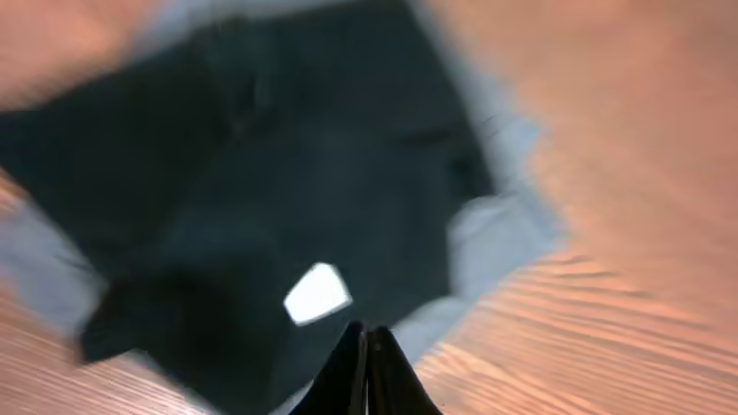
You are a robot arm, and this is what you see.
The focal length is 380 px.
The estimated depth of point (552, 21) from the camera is 32 cm.
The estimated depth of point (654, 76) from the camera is 34 cm.
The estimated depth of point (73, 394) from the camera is 25 cm.
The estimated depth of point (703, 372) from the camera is 36 cm.
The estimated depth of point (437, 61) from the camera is 29 cm.
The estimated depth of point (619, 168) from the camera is 33 cm.
